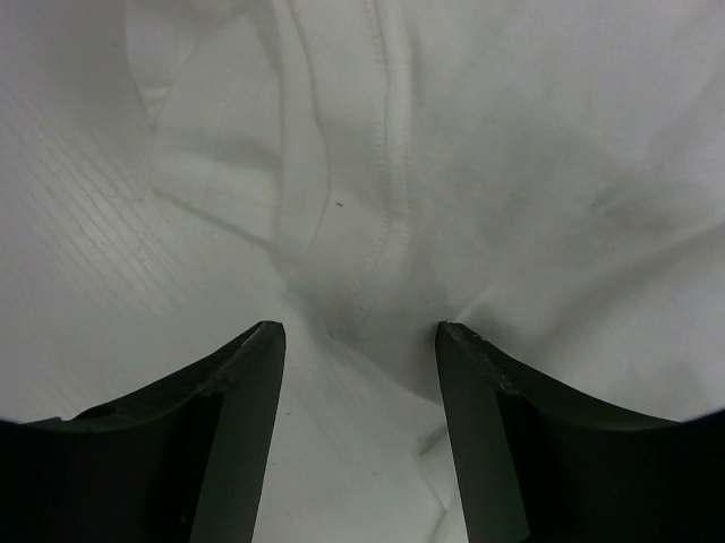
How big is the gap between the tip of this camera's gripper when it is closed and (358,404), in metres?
0.06

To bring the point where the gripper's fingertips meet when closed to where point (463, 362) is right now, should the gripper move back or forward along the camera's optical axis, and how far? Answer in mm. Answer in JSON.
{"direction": "back", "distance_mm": 37}

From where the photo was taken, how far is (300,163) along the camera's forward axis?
164 millimetres

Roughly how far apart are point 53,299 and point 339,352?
11.3cm

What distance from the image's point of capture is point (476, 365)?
0.329 feet

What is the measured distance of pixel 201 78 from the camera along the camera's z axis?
161 mm

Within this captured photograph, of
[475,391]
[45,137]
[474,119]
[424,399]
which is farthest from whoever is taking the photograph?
[424,399]

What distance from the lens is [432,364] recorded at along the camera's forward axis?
167 millimetres

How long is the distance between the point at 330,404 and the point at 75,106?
0.492 feet

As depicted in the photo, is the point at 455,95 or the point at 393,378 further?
the point at 393,378

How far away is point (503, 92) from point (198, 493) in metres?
0.12

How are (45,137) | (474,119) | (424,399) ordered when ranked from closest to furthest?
(474,119) → (45,137) → (424,399)

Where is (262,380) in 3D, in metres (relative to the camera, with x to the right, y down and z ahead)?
(-0.026, 0.030, 0.122)

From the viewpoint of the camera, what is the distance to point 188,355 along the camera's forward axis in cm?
17.9

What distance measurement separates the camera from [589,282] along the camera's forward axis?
13.3 cm

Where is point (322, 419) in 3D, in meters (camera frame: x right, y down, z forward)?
(-0.016, 0.064, 0.191)

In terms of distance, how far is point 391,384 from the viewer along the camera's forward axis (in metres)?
0.19

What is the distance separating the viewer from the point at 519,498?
7.3cm

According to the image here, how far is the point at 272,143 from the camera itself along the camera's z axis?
16.8 centimetres

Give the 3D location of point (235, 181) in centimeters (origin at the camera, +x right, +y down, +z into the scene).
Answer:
(-4.7, -3.4, 16.9)

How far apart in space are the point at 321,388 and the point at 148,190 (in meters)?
0.10

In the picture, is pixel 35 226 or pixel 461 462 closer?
pixel 461 462

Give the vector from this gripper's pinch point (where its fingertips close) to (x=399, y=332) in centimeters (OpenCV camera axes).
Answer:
(1.4, 0.1, 1.1)

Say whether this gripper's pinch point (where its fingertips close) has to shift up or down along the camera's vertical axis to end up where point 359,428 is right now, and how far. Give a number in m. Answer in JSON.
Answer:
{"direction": "down", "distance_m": 0.048}

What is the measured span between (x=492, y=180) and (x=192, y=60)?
11.5 centimetres

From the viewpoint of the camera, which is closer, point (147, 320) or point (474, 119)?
point (474, 119)

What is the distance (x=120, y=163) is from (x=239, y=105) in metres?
0.05
